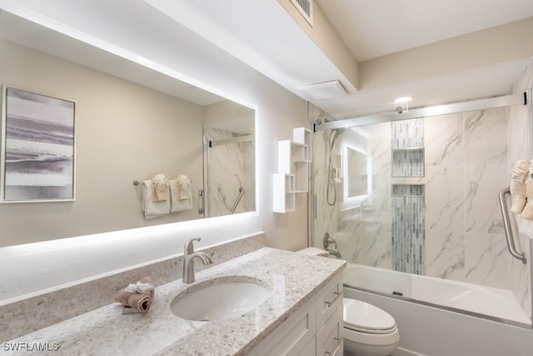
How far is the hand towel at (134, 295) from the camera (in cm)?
89.9
